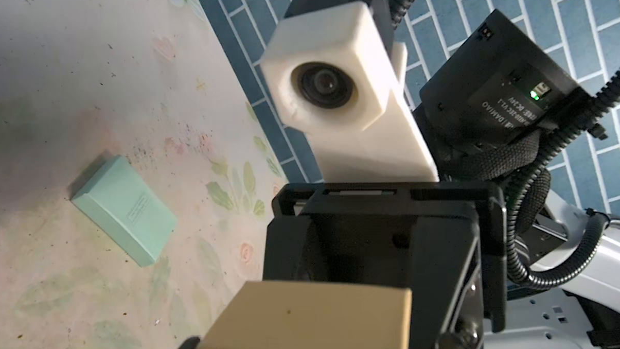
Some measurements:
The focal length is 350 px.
Along the approach axis, how far is the mint-green lift-off lid box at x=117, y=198 ahead of the jaws?

Roughly 17.1 cm

Lateral offset direction of the mint-green lift-off lid box relative to the TCP: left or right?

Left

